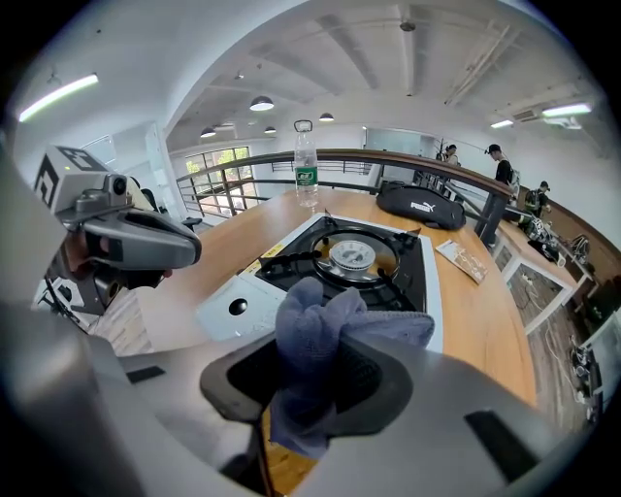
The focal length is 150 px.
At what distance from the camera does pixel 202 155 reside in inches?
153.44

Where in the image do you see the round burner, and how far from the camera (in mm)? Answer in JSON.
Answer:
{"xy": [354, 255], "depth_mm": 223}

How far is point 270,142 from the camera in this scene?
17.695 ft

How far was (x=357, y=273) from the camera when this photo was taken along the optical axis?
186 mm

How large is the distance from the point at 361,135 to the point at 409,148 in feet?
5.953

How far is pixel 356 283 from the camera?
6.45 inches

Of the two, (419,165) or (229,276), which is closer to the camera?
(229,276)

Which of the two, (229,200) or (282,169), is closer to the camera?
(229,200)

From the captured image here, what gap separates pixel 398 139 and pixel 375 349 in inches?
253.85

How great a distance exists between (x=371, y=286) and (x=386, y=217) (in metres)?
0.443

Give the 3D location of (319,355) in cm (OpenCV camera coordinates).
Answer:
(0.5, 5.8, 7.5)

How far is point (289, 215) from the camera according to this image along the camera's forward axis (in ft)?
1.786

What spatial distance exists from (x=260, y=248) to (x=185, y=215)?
3.746 m

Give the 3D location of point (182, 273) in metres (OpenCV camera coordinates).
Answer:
(-0.332, 0.049, 0.309)

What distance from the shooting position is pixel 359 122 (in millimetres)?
4061

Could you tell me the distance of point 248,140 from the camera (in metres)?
4.659

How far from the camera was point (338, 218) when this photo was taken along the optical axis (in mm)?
316

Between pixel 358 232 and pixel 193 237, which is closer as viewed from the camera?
pixel 193 237

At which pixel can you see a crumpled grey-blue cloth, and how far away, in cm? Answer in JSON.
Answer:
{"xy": [315, 326], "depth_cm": 7.5}
